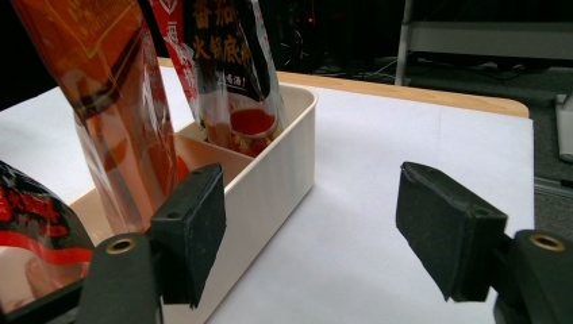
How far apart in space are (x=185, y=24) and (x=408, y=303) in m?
0.26

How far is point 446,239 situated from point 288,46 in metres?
1.91

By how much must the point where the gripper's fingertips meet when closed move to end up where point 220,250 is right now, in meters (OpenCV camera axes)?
(-0.047, 0.044, 0.062)

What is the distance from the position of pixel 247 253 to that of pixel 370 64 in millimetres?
2074

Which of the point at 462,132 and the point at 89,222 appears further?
the point at 462,132

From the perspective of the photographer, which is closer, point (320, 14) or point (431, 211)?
point (431, 211)

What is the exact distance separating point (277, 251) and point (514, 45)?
1.66 metres

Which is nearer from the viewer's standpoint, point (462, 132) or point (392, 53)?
point (462, 132)

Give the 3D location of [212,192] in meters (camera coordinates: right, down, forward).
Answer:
(-0.022, 0.009, 0.087)

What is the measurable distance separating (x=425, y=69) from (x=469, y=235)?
211.3 cm

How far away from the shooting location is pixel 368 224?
0.801ft

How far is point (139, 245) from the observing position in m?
0.06

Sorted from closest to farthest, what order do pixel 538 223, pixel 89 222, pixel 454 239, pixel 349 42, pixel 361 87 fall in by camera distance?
pixel 454 239 < pixel 89 222 < pixel 361 87 < pixel 538 223 < pixel 349 42

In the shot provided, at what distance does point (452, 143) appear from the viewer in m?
0.31

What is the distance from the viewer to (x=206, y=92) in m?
0.25

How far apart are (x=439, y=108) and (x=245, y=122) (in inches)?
10.46

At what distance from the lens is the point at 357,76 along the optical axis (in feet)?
6.32

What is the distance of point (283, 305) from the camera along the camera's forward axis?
0.657 ft

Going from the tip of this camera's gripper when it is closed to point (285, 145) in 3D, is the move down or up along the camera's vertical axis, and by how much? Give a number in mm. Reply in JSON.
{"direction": "up", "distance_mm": 21}

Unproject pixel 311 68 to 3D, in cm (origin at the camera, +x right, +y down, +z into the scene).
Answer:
(18.5, -67.3, 207.5)

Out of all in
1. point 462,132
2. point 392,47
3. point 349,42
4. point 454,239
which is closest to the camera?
point 454,239

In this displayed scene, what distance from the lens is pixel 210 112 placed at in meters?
0.26

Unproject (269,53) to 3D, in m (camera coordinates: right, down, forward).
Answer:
(-0.010, -0.071, 0.189)

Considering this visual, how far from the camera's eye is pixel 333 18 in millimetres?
1816

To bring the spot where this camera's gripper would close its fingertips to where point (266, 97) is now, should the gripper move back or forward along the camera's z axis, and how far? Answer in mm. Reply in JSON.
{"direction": "forward", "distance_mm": 77}

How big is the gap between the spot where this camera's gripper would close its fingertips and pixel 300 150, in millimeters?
114

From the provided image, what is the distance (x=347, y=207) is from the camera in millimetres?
261
